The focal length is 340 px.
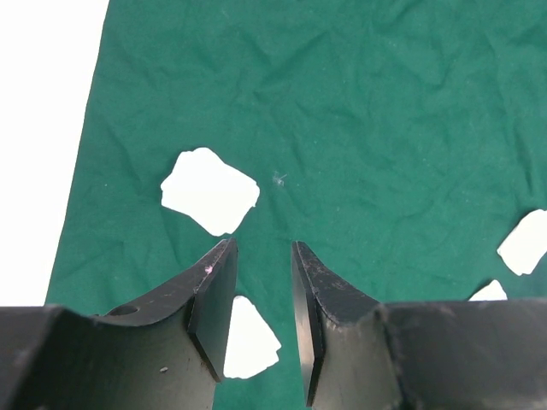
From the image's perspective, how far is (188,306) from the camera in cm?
7.8

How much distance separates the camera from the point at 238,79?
267 millimetres

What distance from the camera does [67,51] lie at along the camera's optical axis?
0.761ft

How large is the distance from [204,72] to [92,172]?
4.54 inches

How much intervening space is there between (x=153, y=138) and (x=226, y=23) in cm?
10.6

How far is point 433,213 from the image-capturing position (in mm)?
350

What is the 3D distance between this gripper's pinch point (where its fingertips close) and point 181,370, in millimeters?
86

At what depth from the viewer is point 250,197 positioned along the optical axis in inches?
11.33

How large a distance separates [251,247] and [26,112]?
0.647 feet

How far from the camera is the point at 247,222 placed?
0.29 meters

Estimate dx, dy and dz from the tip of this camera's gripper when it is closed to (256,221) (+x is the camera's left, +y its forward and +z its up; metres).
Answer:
(0.011, 0.148, 0.006)

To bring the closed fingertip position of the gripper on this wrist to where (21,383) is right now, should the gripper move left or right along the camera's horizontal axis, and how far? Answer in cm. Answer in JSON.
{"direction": "left", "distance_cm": 1.7}

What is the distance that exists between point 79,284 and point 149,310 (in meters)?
0.24

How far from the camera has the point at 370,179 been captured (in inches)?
12.60

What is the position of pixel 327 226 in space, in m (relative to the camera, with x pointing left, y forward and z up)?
(-0.049, 0.318, -0.016)

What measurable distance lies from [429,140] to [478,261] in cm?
16.0

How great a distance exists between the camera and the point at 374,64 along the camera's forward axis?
296 millimetres

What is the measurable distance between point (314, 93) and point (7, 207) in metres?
0.25

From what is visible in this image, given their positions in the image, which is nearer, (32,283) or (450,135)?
(32,283)

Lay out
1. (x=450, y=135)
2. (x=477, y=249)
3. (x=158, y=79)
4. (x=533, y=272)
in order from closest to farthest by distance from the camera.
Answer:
(x=158, y=79)
(x=450, y=135)
(x=477, y=249)
(x=533, y=272)

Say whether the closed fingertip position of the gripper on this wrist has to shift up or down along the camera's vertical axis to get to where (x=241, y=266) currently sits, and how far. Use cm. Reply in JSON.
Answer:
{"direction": "down", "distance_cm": 3.5}

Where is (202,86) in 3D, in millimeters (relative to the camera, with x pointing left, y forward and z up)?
(58, 260, 96)

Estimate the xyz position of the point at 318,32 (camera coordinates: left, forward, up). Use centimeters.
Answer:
(-3.5, 27.6, 14.7)

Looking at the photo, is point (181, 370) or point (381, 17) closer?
point (181, 370)

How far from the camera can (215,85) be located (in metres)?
0.26

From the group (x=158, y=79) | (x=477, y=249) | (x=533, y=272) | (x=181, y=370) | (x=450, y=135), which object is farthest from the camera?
(x=533, y=272)
